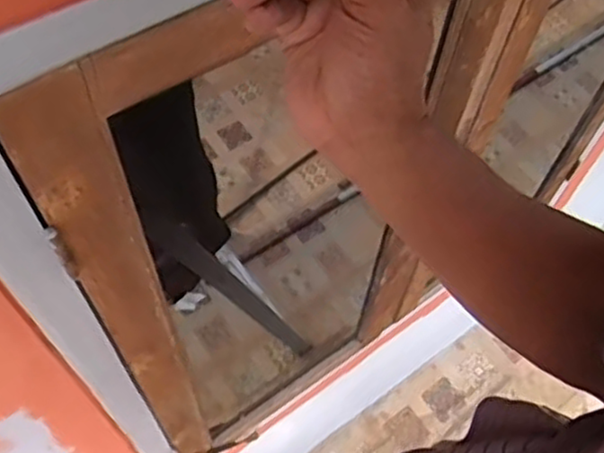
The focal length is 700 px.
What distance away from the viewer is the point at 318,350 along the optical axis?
7.979 ft

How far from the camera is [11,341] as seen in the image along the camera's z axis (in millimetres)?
618

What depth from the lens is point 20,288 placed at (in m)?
0.57

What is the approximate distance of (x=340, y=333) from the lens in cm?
246.1

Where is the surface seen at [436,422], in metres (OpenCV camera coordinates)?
(0.432, 0.622, 2.285)

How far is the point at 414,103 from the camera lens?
35.4 centimetres

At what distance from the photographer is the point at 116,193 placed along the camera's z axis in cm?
55.0

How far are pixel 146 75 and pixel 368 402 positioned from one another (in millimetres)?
1986

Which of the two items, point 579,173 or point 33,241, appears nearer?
point 33,241

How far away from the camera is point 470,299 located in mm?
430

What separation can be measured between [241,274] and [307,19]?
1.78 m

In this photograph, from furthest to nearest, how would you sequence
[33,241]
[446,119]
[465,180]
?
[446,119] > [33,241] > [465,180]

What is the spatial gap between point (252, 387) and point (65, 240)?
183.7 centimetres

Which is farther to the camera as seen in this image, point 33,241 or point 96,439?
point 96,439

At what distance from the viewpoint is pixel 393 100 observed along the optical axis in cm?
34.0

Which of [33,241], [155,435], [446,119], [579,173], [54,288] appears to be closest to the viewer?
[33,241]

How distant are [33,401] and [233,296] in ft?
3.30

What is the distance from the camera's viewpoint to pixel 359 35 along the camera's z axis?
1.067 feet

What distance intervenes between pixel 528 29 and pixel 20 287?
61.2cm

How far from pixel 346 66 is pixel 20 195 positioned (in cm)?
26.8

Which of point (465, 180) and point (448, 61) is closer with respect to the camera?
point (465, 180)

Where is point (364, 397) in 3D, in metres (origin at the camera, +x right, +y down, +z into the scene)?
(0.205, 0.547, 2.311)

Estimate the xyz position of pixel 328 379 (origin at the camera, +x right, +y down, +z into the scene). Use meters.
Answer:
(0.058, 0.321, 1.516)
